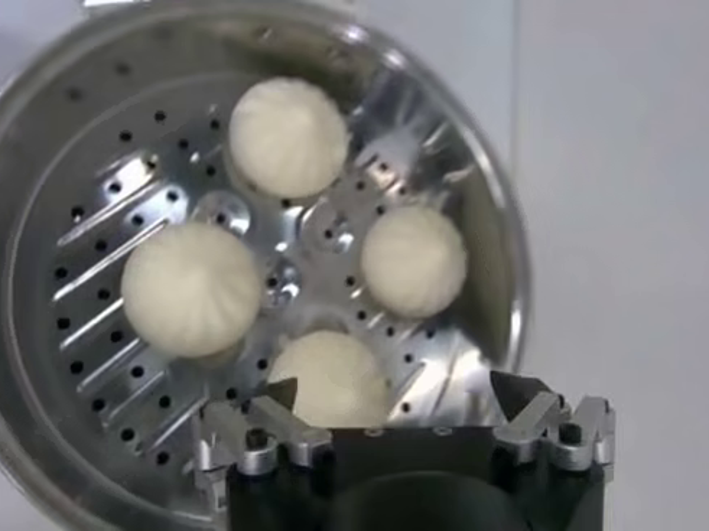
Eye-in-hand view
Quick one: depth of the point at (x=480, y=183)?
It's about 12.2 inches away.
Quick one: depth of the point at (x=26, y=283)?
It's about 10.2 inches away.
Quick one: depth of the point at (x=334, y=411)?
It's about 10.3 inches away.
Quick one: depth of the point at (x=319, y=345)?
It's about 10.2 inches away.
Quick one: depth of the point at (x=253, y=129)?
It's about 11.4 inches away.
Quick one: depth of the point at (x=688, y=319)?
It's about 15.7 inches away.
